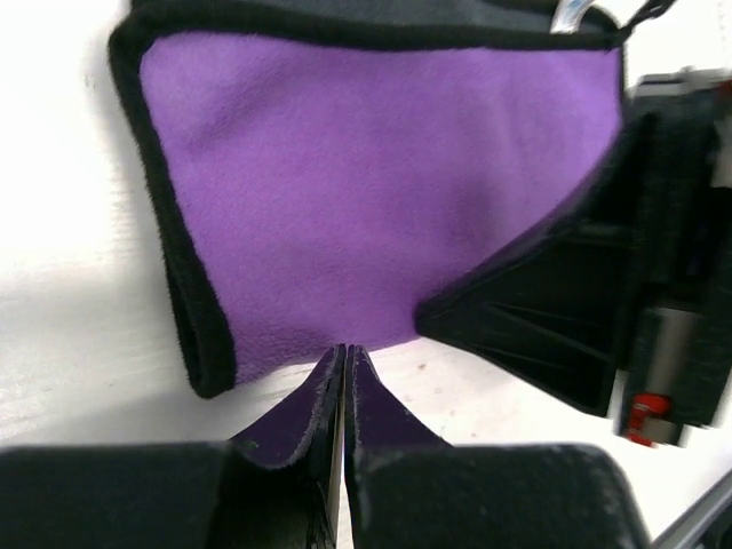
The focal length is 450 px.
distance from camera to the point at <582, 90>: 256 mm.
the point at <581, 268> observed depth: 141 mm.
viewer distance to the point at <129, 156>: 137 mm.
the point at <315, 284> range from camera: 164 mm.
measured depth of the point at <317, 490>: 61 mm.
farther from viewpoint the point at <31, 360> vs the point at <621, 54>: The point at <621, 54>.
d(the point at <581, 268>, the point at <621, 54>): 208 mm.
